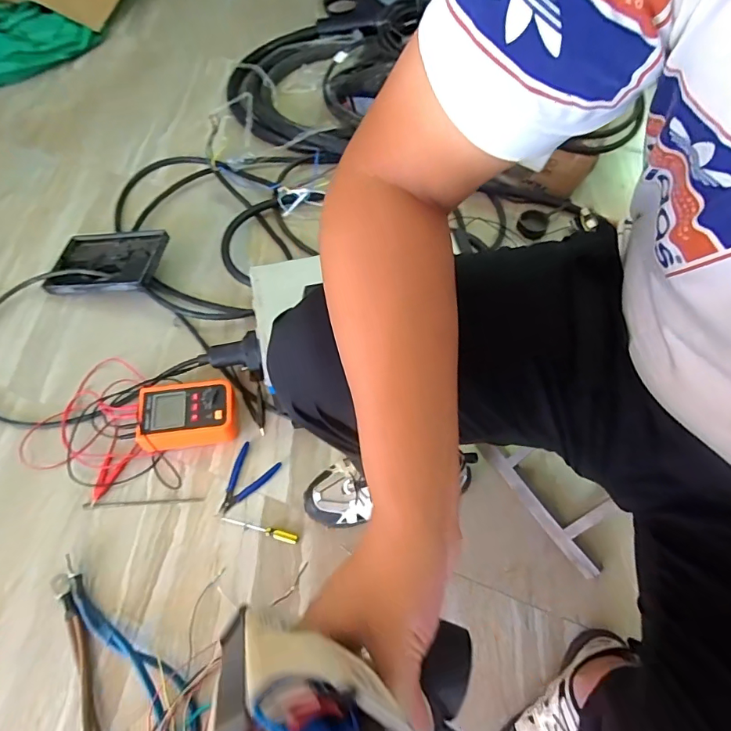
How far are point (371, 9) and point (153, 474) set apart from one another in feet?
5.411

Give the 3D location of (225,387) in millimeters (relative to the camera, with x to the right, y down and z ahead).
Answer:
(-257, 39, 839)

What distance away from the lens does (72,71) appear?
148.0 centimetres

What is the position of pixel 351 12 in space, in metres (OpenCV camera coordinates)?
(-0.047, -1.203, 1.564)

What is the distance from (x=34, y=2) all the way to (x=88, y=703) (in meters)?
2.137

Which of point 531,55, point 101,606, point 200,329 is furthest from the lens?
point 200,329

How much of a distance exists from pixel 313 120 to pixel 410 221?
1.327 m

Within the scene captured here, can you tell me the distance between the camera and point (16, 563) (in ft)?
2.445

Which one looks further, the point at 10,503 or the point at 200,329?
the point at 200,329

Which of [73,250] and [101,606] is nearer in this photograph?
[101,606]

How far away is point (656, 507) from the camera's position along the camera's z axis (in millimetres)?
409

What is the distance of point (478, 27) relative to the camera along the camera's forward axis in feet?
0.705

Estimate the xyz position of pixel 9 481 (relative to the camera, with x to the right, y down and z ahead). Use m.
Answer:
(-0.622, 0.203, 0.801)

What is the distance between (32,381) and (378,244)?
0.945 metres

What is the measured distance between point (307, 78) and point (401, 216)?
1.439m

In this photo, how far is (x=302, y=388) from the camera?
0.366m

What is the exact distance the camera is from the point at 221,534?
766 millimetres

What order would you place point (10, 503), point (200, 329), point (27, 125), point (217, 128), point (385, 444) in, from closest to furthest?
1. point (385, 444)
2. point (10, 503)
3. point (200, 329)
4. point (217, 128)
5. point (27, 125)

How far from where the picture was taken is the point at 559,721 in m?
0.568

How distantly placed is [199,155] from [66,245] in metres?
0.444

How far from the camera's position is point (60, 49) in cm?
151.3

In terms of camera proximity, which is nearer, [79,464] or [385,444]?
[385,444]

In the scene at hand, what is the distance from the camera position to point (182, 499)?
0.798m
